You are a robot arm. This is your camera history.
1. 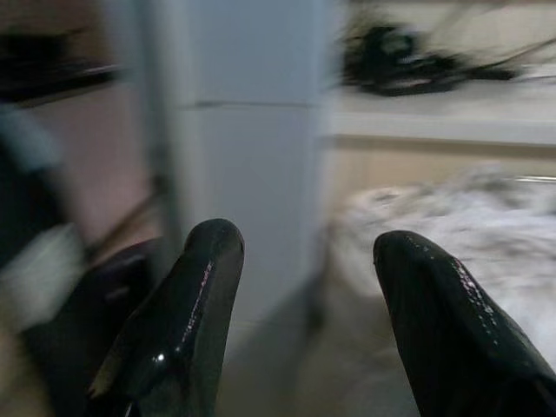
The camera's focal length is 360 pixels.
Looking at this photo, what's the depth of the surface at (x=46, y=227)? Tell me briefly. It's 313 mm away.
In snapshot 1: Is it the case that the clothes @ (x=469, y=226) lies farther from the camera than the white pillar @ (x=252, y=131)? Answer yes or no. yes
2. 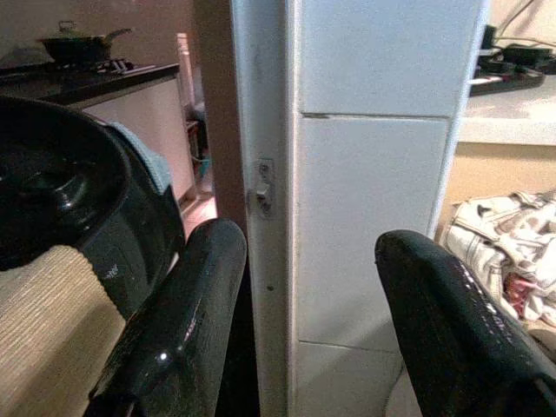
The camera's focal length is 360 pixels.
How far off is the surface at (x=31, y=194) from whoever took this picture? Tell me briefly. It's 197 mm away.
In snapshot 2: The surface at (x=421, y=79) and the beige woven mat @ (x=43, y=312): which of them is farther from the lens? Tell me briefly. The surface at (x=421, y=79) sits farther back.
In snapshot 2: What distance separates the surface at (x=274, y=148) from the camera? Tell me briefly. Approximately 307 mm.
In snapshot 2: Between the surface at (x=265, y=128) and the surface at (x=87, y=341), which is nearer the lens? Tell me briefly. That would be the surface at (x=87, y=341).
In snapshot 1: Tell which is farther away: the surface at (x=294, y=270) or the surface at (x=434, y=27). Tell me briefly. Farther: the surface at (x=434, y=27)
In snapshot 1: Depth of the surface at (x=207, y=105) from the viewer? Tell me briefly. The depth is 334 mm.
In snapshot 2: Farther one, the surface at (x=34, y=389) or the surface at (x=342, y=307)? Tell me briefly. The farther one is the surface at (x=342, y=307).
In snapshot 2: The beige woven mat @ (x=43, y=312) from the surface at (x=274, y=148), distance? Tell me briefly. I get 218 mm.
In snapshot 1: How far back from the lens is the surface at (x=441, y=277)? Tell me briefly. The camera is 70 mm from the surface at (x=441, y=277).
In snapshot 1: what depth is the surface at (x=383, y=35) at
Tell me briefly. It's about 845 mm away.
